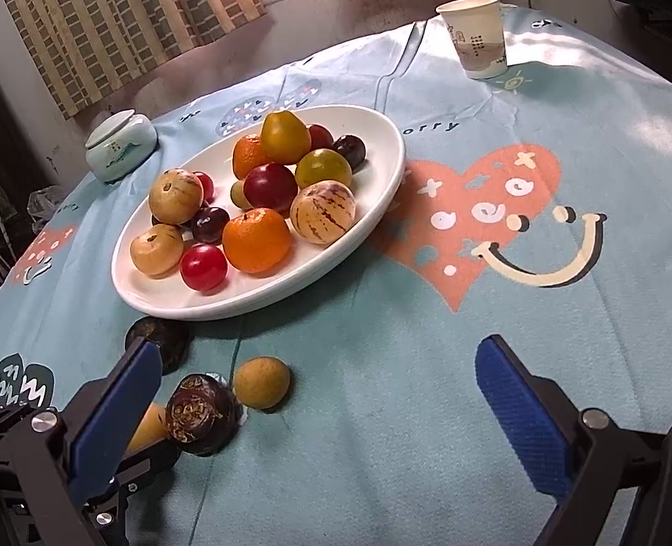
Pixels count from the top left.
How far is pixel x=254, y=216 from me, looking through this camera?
Maybe 9.3 inches.
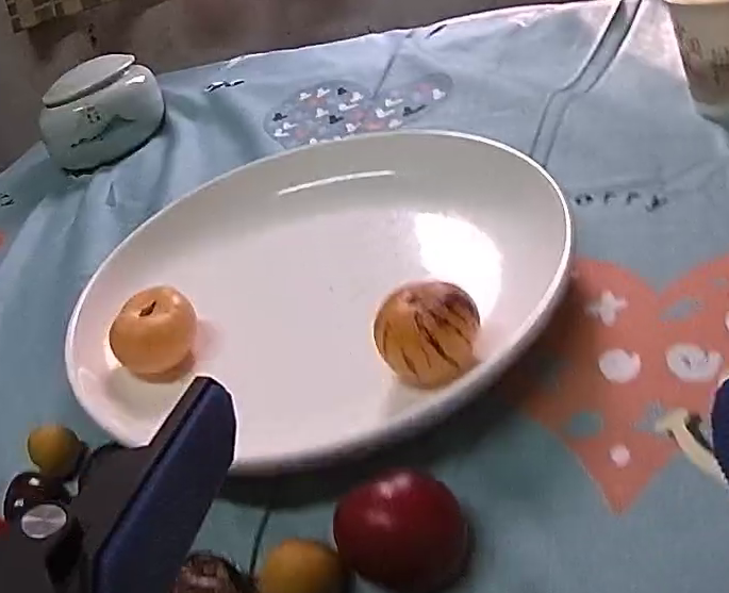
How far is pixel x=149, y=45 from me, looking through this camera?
Maybe 50.6 inches.
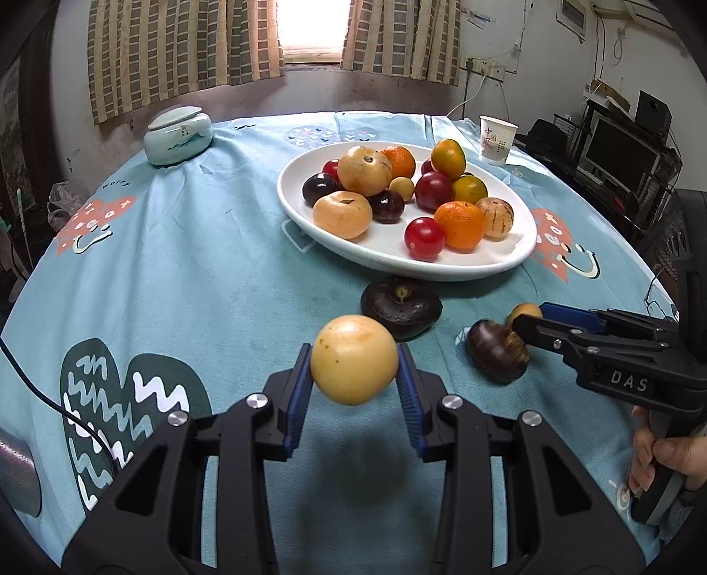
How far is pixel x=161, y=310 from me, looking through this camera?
Maybe 6.3 inches.
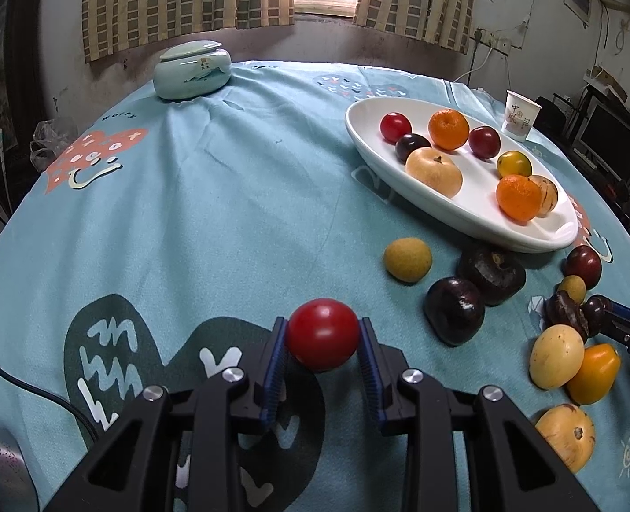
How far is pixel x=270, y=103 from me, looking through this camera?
Maybe 12.2 inches.
